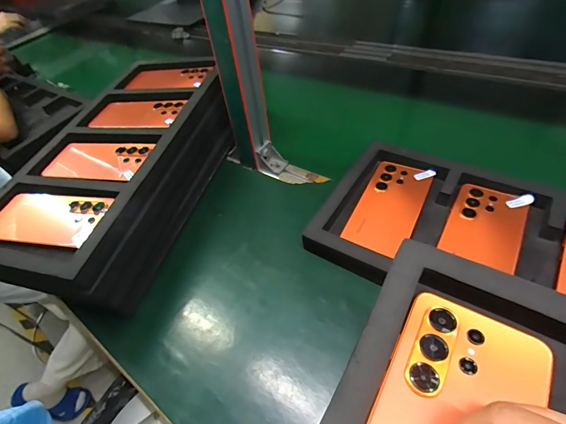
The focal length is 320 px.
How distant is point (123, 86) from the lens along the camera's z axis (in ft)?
1.912

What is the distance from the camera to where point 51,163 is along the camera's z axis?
0.448m

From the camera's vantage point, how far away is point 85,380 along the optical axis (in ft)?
3.295

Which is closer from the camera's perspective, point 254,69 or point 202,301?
point 202,301

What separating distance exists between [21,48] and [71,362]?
3.874 feet

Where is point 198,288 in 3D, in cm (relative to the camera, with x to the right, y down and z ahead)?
(-11.5, 10.2, 41.8)

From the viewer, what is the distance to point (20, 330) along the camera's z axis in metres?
1.150

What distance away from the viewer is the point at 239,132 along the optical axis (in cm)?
51.6

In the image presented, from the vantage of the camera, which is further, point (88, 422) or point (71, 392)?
point (71, 392)

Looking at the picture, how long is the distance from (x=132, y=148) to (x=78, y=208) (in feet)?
0.390

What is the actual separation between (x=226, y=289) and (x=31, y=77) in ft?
3.729

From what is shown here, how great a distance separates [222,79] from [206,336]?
34.9 cm

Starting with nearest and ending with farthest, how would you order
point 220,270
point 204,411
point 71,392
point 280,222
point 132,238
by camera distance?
1. point 204,411
2. point 132,238
3. point 220,270
4. point 280,222
5. point 71,392

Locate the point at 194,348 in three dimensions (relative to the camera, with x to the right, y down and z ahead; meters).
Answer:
(-0.107, 0.162, 0.370)

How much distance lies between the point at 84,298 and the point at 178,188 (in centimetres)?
19.4

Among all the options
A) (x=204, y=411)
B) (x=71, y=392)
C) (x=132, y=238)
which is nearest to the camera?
(x=204, y=411)

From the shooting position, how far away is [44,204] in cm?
40.5

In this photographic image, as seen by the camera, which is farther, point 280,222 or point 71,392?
point 71,392

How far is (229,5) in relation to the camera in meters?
0.372

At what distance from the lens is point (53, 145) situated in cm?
48.1

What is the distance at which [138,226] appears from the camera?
0.382 meters

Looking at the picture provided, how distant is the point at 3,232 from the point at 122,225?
0.177 m

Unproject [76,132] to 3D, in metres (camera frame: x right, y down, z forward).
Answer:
(-0.345, -0.132, 0.498)
